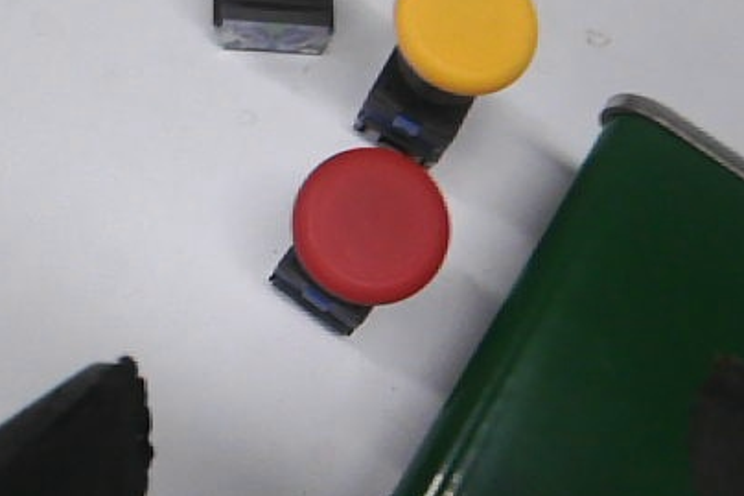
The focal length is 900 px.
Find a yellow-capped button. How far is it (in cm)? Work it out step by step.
Position in the image: (466, 19)
Edges: (396, 24), (536, 24)
Size in pixels = 536 - 396 = 140 px
Real size: about 3.6 cm
Depth = focal length * real size / size in pixels = 900 * 3.6 / 140 = 23.1 cm
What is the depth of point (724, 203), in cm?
24.0
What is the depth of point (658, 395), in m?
0.23
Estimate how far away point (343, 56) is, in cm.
30.2
